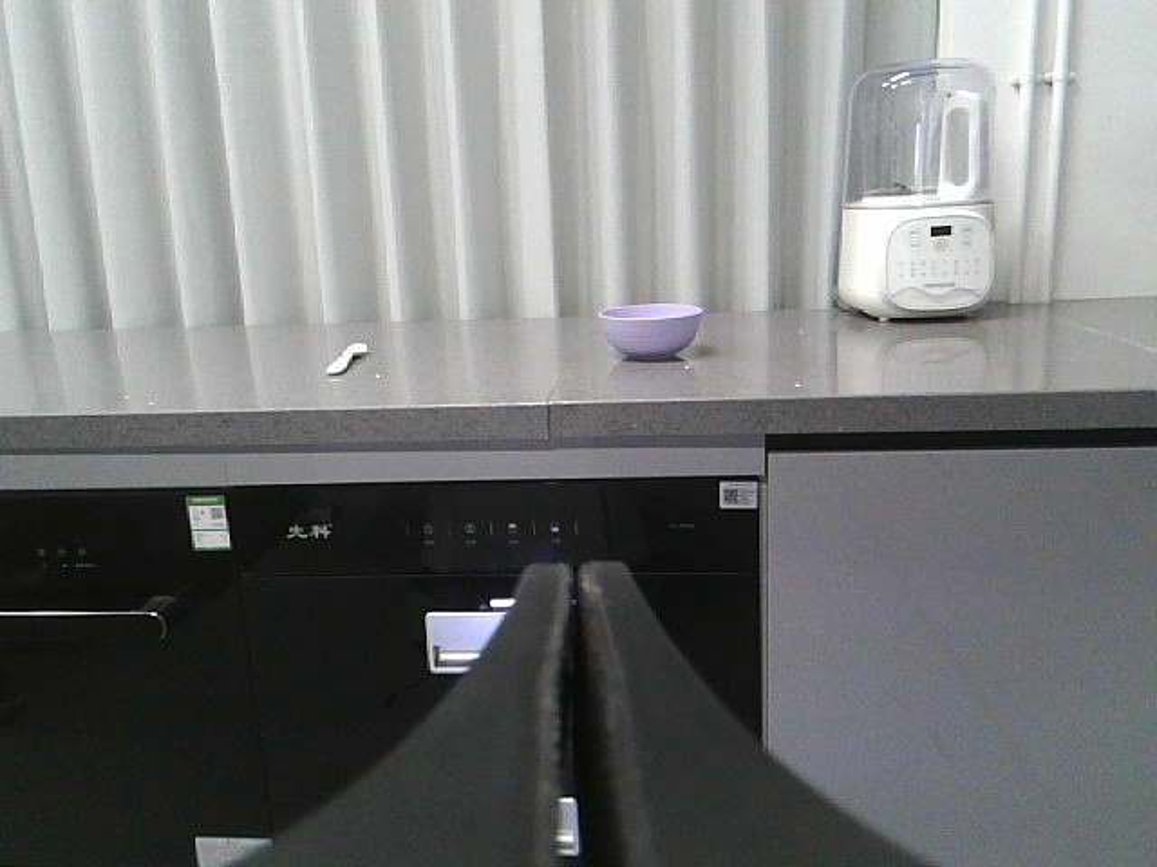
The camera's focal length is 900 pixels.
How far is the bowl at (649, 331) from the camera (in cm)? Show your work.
Physical size ≈ 11.5 cm
Edge pixels: (604, 331), (696, 331)
Apparent size = 696 − 604 = 92 px
Distance = focal length × physical size / apparent size = 900 × 11.5 / 92 = 112.5 cm
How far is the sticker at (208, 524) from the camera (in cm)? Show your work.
Physical size ≈ 6.3 cm
Edge pixels: (204, 495), (212, 549)
Apparent size = √((212 − 204)² + (549 − 495)²) = 55 px
Distance = focal length × physical size / apparent size = 900 × 6.3 / 55 = 103.1 cm
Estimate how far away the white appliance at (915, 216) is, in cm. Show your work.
Physical size ≈ 36.5 cm
Edge pixels: (915, 64), (915, 316)
Apparent size = 316 − 64 = 252 px
Distance = focal length × physical size / apparent size = 900 × 36.5 / 252 = 130.4 cm
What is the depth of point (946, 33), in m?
1.447
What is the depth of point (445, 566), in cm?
100.9
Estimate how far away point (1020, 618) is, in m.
0.964
